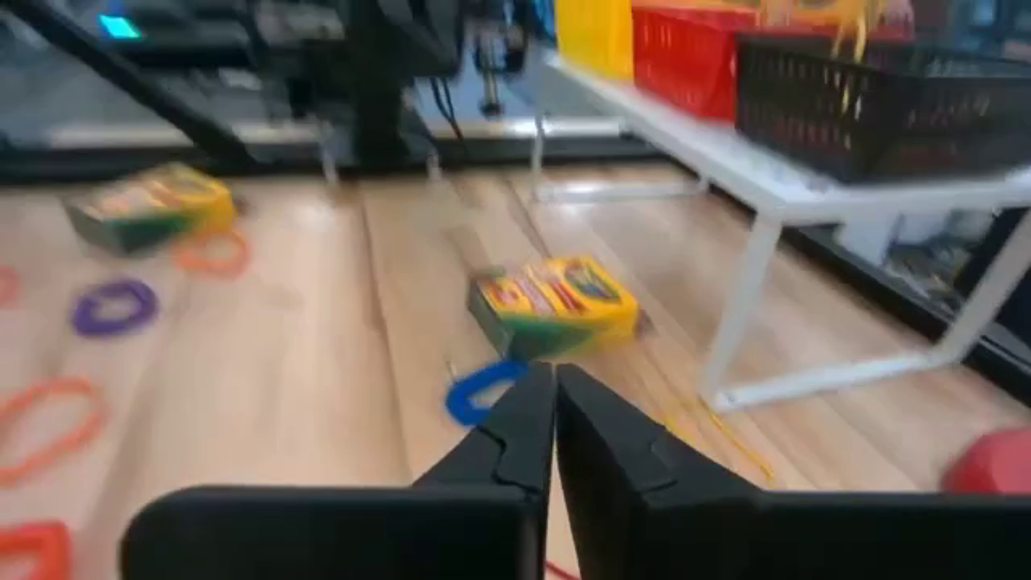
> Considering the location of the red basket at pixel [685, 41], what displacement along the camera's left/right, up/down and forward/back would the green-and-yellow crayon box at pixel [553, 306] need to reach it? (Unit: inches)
3.2 to the right; 6.5 up; 0.6 back
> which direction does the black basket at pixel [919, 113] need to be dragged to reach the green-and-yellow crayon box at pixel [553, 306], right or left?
left
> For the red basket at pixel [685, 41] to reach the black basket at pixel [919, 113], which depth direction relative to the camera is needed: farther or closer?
closer
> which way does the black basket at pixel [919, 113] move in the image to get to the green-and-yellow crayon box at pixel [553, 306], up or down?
down
